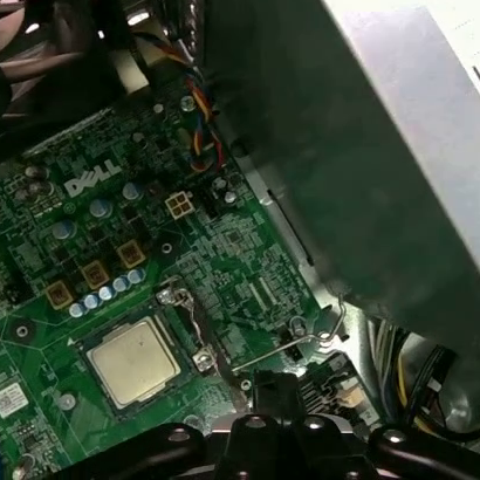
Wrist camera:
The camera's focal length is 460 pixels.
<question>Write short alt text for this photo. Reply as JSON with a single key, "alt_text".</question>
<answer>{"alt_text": "Inside of an open computer, with a green circuit board, a metal panel, coloured wires and a black gripper at the bottom edge."}</answer>
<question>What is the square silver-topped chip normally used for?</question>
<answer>It is a processor, which carries out a computer's instructions and calculations.</answer>
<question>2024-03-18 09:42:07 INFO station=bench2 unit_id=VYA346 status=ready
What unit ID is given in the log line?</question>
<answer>The unit ID in the log line is VYA346.</answer>
<question>the cpu at 130,360 how wide
Use centimetres.</question>
<answer>3.5</answer>
<question>How much distance lies between the object at 436,105 and the cpu at 130,360, point to point (centimetres)?</question>
<answer>17.5</answer>
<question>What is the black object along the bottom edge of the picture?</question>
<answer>It is the black gripper that is attached near the camera.</answer>
